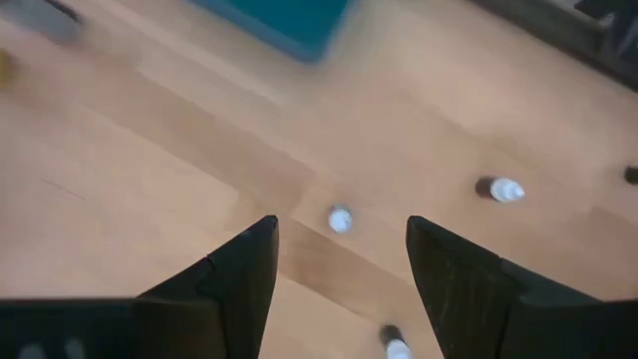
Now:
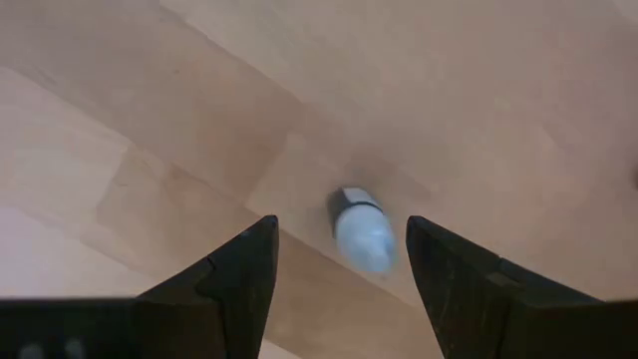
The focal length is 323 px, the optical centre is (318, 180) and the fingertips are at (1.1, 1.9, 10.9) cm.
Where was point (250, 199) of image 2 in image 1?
[293, 214]
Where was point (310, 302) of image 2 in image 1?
[325, 264]
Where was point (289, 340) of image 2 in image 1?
[318, 286]
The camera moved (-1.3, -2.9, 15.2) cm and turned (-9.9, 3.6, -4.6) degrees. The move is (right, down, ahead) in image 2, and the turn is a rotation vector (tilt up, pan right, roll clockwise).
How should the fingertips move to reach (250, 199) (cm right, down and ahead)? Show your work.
Same point in image 1: (293, 214)
Lens distortion: small
With the camera's turn undone = (293, 214) rotated by (9.9, -3.6, 4.6) degrees = (272, 155)
Shift in y = 155 - 199 = -44 px
Pixels from centre = 155 - 180 = -25 px
Depth = (focal length * move down - pixels from centre * move ahead) / shift = (323 * (-2.9) - (-25) * 15.2) / (-44) = (-936.7 - (-380)) / (-44) = -556.7 / (-44) = 12.7 cm
Right of the camera = (x - centre x) * depth / focal length = (250 - 318) * 12.7 / 323 = -2.7 cm
Down from the camera = (y - centre y) * depth / focal length = (199 - 180) * 12.7 / 323 = 0.7 cm
Offset = (right, down, depth) - fingertips = (-2.7, 0.7, 12.7) - (1.1, 1.9, 10.9) = (-3.8, -1.2, 1.8) cm
Between the fingers? no
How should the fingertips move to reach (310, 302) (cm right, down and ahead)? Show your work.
Same point in image 1: (325, 264)
Lens distortion: small
With the camera's turn undone = (325, 264) rotated by (9.9, -3.6, 4.6) degrees = (300, 206)
Shift in y = 206 - 302 = -96 px
Pixels from centre = 206 - 180 = 26 px
Depth = (focal length * move down - pixels from centre * move ahead) / shift = (323 * (-2.9) - 26 * 15.2) / (-96) = (-936.7 - 395.2) / (-96) = -1331.9 / (-96) = 13.9 cm
Right of the camera = (x - centre x) * depth / focal length = (310 - 318) * 13.9 / 323 = -0.3 cm
Down from the camera = (y - centre y) * depth / focal length = (302 - 180) * 13.9 / 323 = 5.3 cm
Offset = (right, down, depth) - fingertips = (-0.3, 5.3, 13.9) - (1.1, 1.9, 10.9) = (-1.4, 3.4, 3.0) cm
Between the fingers? no
